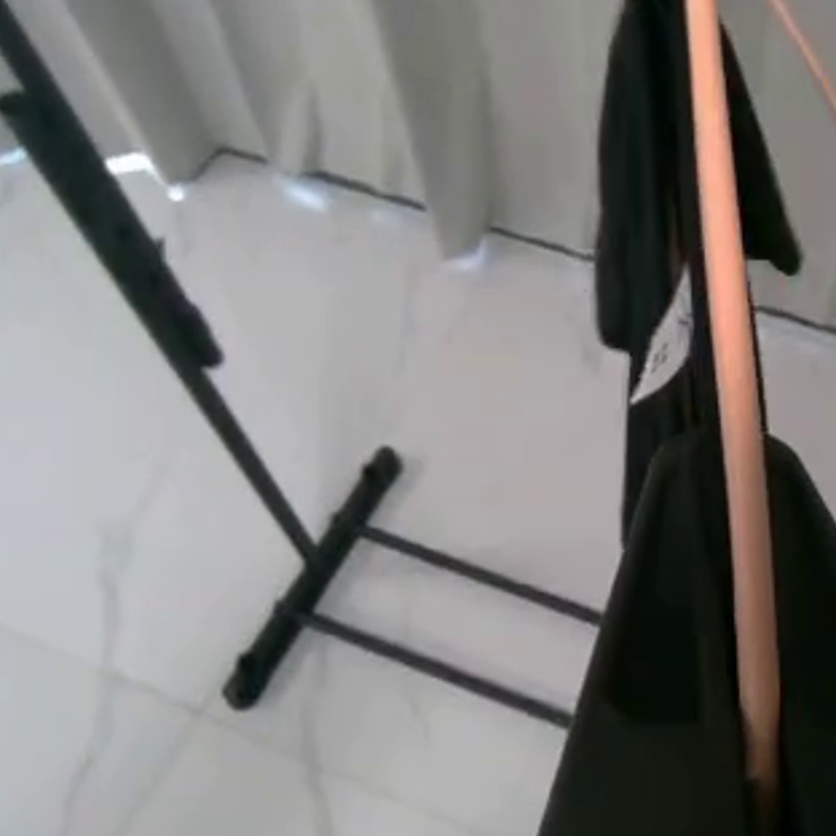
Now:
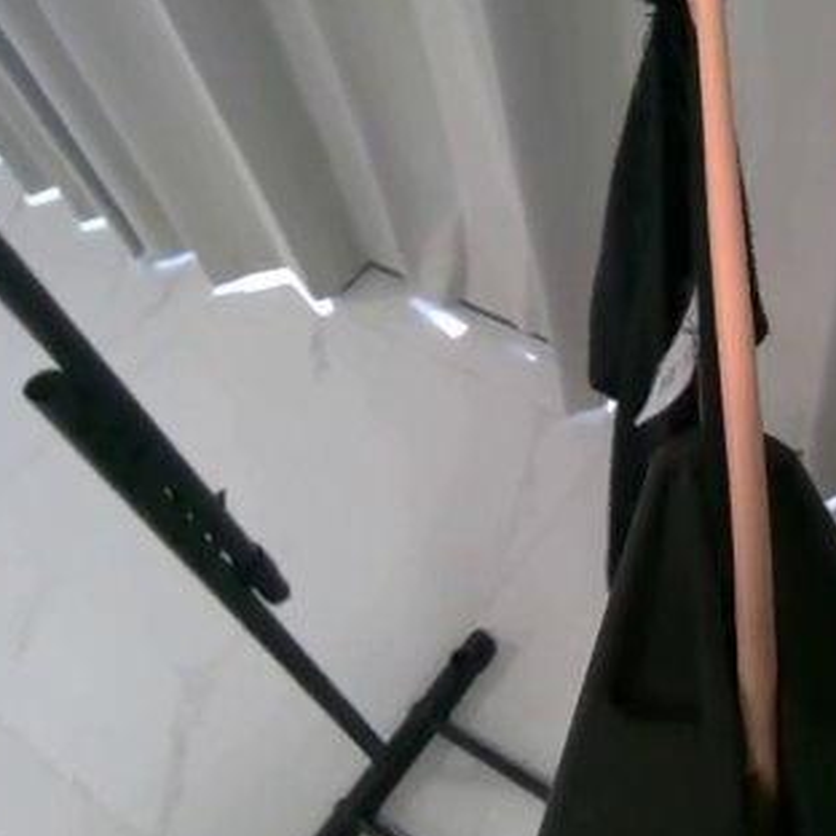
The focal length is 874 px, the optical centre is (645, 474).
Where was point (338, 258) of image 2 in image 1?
[189, 145]
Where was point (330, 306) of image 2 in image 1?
[183, 192]
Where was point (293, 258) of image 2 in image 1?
[146, 144]
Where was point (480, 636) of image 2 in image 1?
[387, 452]
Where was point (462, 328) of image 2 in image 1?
[327, 200]
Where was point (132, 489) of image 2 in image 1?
[92, 220]
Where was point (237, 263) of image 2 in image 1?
hidden
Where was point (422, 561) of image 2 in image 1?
[319, 402]
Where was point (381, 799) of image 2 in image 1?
[316, 598]
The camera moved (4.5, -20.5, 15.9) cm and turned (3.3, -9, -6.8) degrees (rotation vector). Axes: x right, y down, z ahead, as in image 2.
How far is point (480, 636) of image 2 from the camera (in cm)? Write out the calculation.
Same point in image 1: (387, 452)
Lens distortion: small
Without the rotation = (387, 452) rotated by (-3.3, 9, 6.8) degrees = (532, 481)
Parallax in y = 481 - 636 = -155 px
Pixels from centre = 481 - 474 = 7 px
Depth = (focal length * move down - pixels from centre * move ahead) / parallax = (874 * (-20.5) - 7 * 15.9) / (-155) = (-17917 - 111.3) / (-155) = -18028.3 / (-155) = 116.3 cm
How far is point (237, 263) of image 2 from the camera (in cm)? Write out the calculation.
Same point in image 1: hidden, so can't triangulate
Estimated depth: about 155.1 cm
